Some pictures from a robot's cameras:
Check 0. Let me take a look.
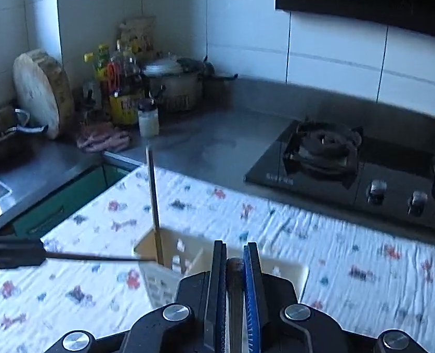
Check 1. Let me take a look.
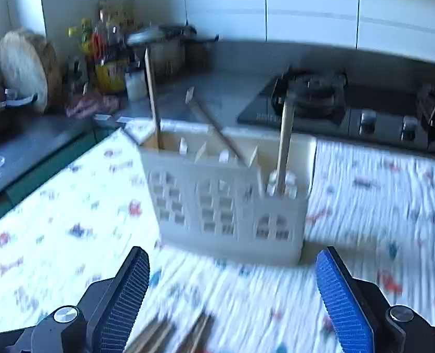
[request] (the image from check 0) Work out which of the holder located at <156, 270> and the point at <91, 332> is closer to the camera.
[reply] holder located at <156, 270>
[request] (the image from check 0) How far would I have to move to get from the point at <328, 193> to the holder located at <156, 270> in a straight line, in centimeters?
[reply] 50.4
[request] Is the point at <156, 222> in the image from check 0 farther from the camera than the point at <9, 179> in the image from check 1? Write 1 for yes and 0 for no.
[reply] 0
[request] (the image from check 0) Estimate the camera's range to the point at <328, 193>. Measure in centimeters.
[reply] 71.7
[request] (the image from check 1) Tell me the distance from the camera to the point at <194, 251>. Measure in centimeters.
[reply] 40.1
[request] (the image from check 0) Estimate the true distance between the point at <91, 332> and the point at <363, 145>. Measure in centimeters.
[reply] 89.7
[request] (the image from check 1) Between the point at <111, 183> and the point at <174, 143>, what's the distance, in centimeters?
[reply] 22.0
